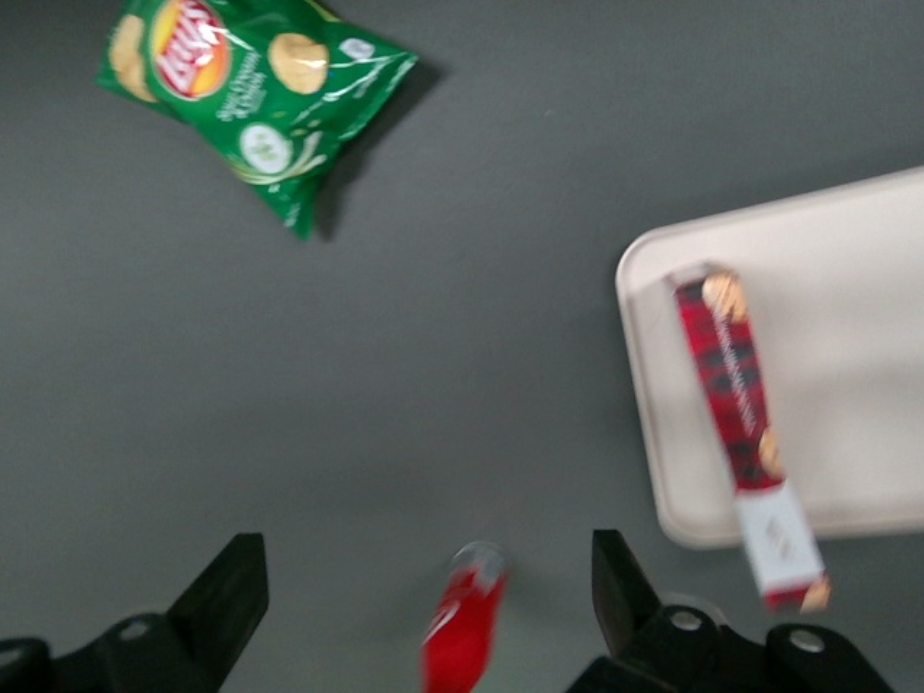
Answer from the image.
Q1. Can you tell me how I should move the hand, sideways, vertically and forward or back, to get to the tray at (x=853, y=289)?
1. 29 centimeters left, 6 centimeters up and 24 centimeters forward 2. 29 centimeters left, 6 centimeters down and 24 centimeters forward 3. 29 centimeters right, 6 centimeters down and 24 centimeters forward 4. 29 centimeters right, 6 centimeters up and 24 centimeters forward
A1. 4. 29 centimeters right, 6 centimeters up and 24 centimeters forward

Q2. Am I to the right of the red bottle at (x=462, y=635), meaning I should slide left?
1. No 2. Yes
A2. 1. No

Q3. Give the straight-line distance between the red cookie box at (x=744, y=419) and the tool tip.
1. 28 centimeters 2. 8 centimeters 3. 12 centimeters 4. 18 centimeters
A3. 1. 28 centimeters

Q4. Work out how far the red bottle at (x=462, y=635) is from the camera's viewpoint.
1. 73 centimeters 2. 42 centimeters 3. 128 centimeters 4. 224 centimeters
A4. 2. 42 centimeters

Q5. Find the gripper-frame vertical offset from the pointing axis to the red bottle at (x=462, y=635).
1. 20 centimeters up 2. 20 centimeters down
A5. 2. 20 centimeters down

